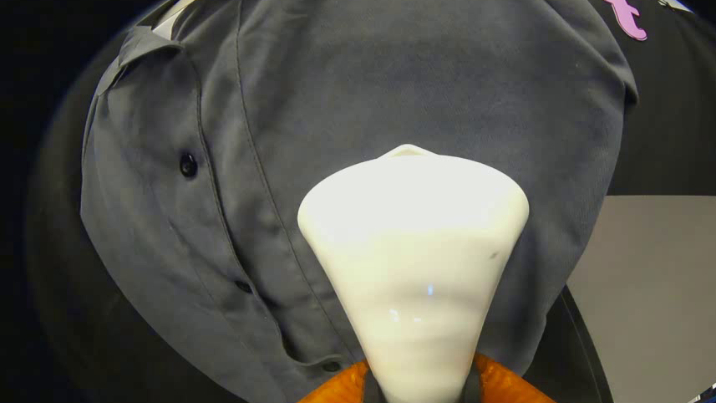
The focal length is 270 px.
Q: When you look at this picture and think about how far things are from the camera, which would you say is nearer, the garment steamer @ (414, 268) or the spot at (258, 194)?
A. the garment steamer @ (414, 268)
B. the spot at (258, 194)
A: A. the garment steamer @ (414, 268)
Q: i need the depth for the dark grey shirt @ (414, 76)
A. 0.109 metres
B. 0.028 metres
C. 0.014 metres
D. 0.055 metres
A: A. 0.109 metres
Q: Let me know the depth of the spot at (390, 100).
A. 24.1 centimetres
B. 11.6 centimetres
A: B. 11.6 centimetres
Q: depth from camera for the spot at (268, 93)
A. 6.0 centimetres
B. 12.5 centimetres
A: B. 12.5 centimetres
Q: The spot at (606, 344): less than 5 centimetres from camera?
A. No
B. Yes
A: A. No
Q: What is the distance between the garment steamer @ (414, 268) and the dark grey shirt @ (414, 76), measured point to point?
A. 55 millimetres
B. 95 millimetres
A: B. 95 millimetres
